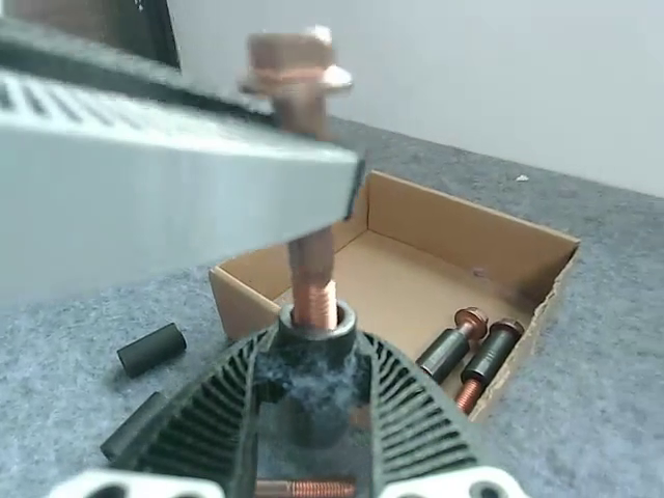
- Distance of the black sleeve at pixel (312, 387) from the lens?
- 10.4 cm, roughly.
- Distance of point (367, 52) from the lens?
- 50.7 cm, roughly.
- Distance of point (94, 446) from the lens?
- 23.1 cm, roughly.
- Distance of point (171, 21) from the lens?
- 68.0 cm, roughly.
